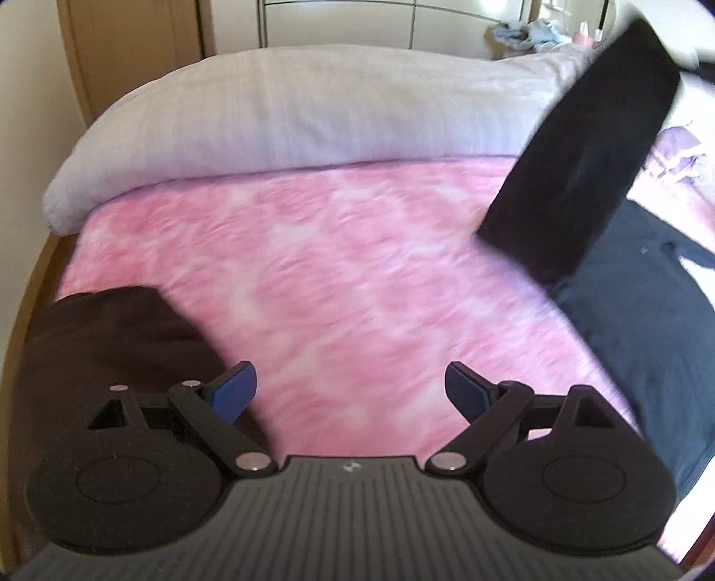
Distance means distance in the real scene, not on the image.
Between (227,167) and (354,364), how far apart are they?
393mm

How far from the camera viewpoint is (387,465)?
62 mm

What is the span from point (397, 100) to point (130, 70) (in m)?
1.425

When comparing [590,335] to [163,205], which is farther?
[163,205]

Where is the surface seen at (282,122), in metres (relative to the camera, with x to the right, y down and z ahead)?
(-0.125, -0.288, 0.495)

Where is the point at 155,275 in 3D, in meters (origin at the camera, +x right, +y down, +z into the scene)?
(-0.275, -0.026, 0.395)

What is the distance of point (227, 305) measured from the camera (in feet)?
1.249

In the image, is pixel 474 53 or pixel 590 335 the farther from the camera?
pixel 474 53

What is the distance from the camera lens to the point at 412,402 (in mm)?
321

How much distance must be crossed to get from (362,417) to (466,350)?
140 mm

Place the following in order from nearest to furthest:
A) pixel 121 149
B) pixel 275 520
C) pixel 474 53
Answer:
pixel 275 520, pixel 121 149, pixel 474 53

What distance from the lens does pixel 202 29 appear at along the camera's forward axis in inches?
42.81

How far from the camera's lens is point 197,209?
1.578ft

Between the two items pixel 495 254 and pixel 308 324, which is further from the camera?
pixel 495 254

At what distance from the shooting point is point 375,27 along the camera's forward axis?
1.453 meters

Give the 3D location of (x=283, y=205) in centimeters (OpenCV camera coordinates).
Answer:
(-11.5, -14.0, 49.9)

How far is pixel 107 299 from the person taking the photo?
33.8cm

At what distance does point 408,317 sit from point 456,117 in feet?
1.422

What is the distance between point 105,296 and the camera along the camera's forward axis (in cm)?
34.0

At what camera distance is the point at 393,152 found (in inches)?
22.36

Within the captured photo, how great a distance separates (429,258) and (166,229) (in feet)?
1.301

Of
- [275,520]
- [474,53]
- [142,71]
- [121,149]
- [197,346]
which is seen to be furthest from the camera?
[474,53]

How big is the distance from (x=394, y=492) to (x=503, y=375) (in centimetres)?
33.2
